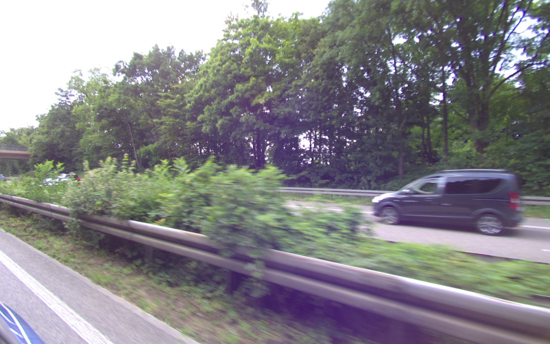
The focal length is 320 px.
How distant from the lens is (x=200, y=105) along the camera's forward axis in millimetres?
29408

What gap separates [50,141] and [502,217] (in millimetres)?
68820

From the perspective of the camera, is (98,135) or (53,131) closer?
(98,135)

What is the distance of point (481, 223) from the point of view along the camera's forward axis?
908 centimetres

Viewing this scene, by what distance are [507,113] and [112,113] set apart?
136 feet

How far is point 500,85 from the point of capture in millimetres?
16295

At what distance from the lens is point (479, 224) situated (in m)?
9.13

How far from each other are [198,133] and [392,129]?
56.7ft

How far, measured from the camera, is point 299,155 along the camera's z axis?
23.7 meters

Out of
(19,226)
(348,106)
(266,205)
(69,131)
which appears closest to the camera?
(19,226)

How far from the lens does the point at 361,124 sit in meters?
21.1

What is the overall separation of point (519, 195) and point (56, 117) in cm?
6783

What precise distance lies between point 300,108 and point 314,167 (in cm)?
429

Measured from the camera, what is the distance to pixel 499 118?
1526cm

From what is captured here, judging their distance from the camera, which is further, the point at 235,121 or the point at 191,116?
the point at 191,116

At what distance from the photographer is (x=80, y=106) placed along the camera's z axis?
60389 millimetres

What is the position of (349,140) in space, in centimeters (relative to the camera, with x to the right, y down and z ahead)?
(489, -204, 2108)

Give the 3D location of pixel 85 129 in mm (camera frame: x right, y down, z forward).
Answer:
(-30136, -6560, 50466)

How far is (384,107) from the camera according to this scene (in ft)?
67.2

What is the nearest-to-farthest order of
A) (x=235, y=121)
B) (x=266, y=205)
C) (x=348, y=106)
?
(x=266, y=205) → (x=348, y=106) → (x=235, y=121)

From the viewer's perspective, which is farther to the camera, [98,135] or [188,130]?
[98,135]

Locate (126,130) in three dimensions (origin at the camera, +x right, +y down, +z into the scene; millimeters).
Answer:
(-22316, -6085, 47741)

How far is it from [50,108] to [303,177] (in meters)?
53.4
